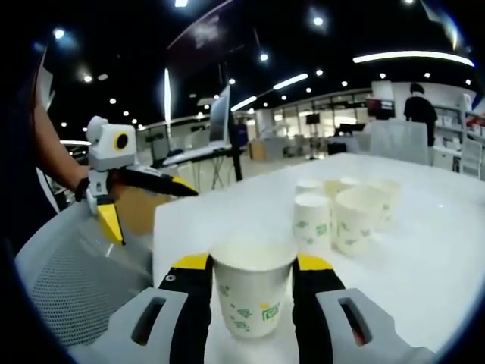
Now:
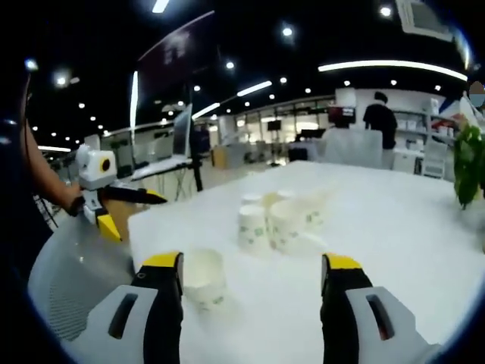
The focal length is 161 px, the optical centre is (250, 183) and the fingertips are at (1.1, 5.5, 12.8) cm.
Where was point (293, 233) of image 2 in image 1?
[365, 232]
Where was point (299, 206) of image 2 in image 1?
[373, 195]
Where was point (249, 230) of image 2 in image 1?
[309, 225]
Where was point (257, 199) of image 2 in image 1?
[316, 186]
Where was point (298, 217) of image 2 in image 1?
[373, 209]
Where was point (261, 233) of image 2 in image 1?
[324, 230]
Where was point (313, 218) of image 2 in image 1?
[382, 212]
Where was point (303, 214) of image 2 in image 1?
[376, 206]
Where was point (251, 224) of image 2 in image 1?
[313, 218]
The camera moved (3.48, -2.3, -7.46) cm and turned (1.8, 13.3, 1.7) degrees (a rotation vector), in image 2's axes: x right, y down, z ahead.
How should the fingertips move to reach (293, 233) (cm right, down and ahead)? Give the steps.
Match in image 1: (365, 232)
Lens distortion: too large to triangulate
Depth ≈ 26.7 cm
Right of the camera ≈ 7.6 cm
Down from the camera ≈ 8.9 cm
From the fingertips = (right, down, depth) − fingertips = (7.6, 8.9, 26.7) − (1.1, 5.5, 12.8) = (6.5, 3.4, 13.9) cm
Would the fingertips close on that exact spot? no
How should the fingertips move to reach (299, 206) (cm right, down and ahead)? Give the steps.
Match in image 1: (373, 195)
Lens distortion: too large to triangulate
Depth ≈ 30.0 cm
Right of the camera ≈ 9.6 cm
Down from the camera ≈ 4.4 cm
From the fingertips = (right, down, depth) − fingertips = (9.6, 4.4, 30.0) − (1.1, 5.5, 12.8) = (8.5, -1.1, 17.2) cm
Would the fingertips close on that exact spot? no
